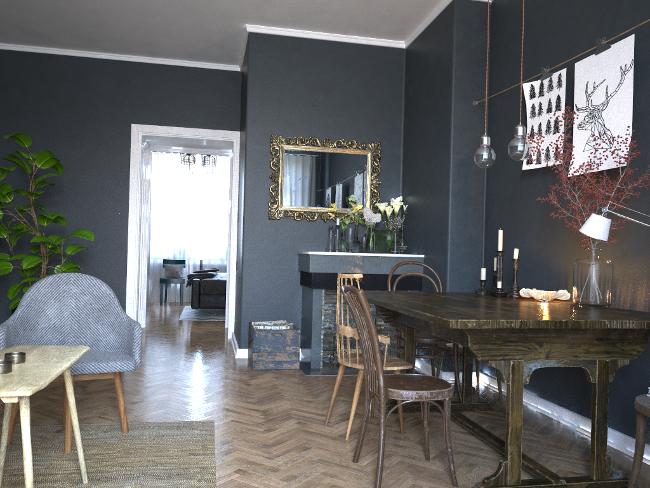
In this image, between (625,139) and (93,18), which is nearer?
(625,139)

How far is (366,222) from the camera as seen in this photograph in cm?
521

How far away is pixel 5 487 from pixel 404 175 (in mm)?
4071

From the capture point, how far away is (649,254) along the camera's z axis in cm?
273

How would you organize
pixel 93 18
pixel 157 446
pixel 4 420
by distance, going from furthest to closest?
1. pixel 93 18
2. pixel 157 446
3. pixel 4 420

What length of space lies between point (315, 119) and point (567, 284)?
9.23ft

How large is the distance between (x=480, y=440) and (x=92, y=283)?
221cm

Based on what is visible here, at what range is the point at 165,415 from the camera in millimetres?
3227

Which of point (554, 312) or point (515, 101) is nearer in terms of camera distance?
point (554, 312)

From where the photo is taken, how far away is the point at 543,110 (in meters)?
3.48

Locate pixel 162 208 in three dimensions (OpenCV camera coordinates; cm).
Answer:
(-301, -83, 1041)

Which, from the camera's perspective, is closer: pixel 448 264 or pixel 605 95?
pixel 605 95

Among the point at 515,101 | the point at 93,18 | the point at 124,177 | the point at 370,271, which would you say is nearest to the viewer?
the point at 515,101

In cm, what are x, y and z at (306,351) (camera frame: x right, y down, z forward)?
(-16, 85, 486)

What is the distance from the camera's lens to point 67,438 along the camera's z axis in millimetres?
2586

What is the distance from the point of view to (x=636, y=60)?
2.85 m

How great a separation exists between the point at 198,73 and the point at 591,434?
5276 mm

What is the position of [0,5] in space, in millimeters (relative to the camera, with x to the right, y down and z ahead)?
(-2776, -2115, 4813)

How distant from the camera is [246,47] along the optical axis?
5361 millimetres

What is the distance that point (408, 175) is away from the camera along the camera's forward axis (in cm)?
523

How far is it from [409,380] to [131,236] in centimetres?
428

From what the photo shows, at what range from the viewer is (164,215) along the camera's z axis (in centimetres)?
1041

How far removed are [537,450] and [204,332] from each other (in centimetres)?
454
